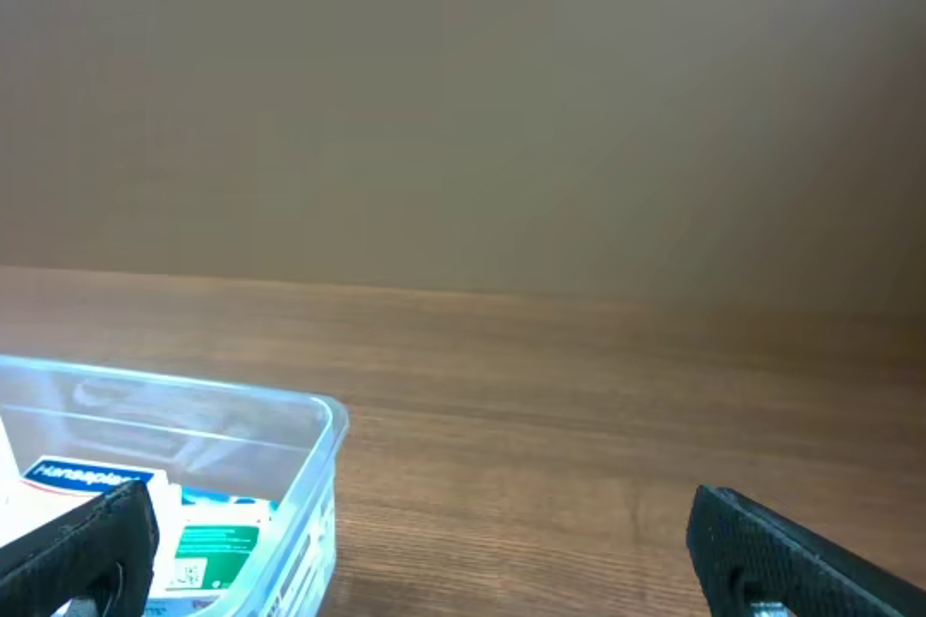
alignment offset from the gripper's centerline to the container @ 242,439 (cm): left by 11, down by 12
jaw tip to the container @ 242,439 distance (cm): 24
